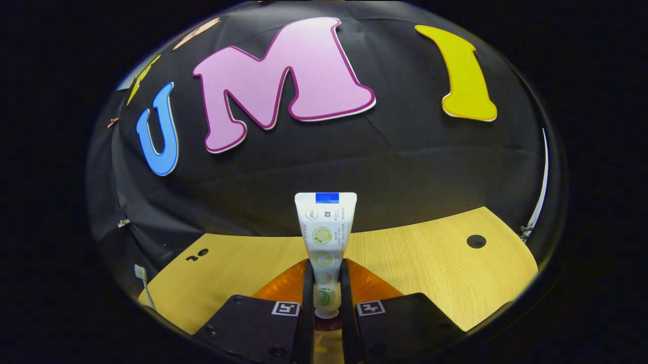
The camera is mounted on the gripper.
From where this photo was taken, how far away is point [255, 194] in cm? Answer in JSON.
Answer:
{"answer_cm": 38.2}
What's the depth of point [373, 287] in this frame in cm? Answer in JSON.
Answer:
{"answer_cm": 8.6}
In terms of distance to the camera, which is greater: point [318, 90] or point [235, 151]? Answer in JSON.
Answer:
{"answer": "point [235, 151]"}
